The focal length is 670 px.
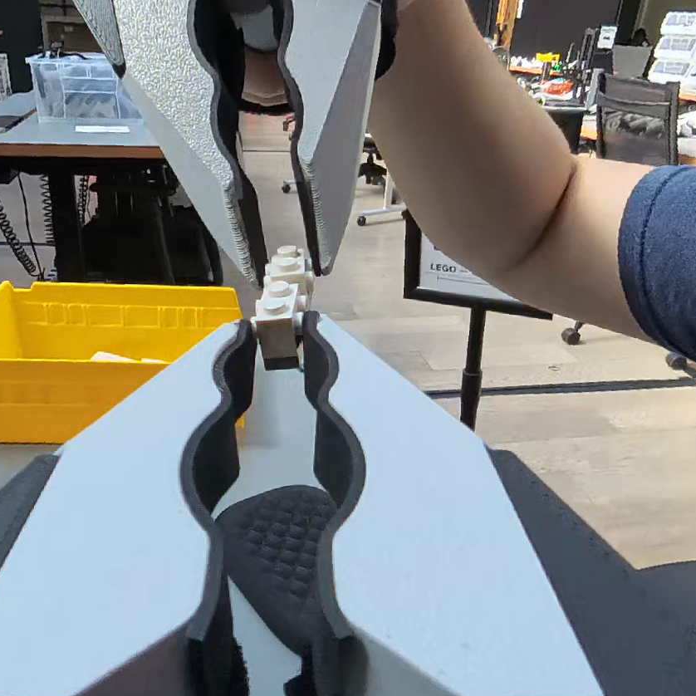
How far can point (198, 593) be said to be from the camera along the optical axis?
0.236 feet

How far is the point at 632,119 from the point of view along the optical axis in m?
2.684

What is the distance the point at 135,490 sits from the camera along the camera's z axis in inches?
3.37

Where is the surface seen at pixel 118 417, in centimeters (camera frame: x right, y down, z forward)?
(-3.6, 1.1, 9.9)

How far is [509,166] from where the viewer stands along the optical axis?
1.267 feet

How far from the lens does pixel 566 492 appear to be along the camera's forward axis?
1925 mm

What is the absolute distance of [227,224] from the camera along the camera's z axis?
0.162 metres

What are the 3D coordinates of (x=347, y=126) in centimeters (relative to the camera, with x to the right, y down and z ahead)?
(-0.1, -5.2, 16.4)

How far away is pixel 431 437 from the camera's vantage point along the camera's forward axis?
99 millimetres

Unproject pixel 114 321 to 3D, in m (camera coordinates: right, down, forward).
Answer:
(-0.294, -0.032, 0.810)

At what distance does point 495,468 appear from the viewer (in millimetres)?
94

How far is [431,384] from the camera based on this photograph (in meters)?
2.458
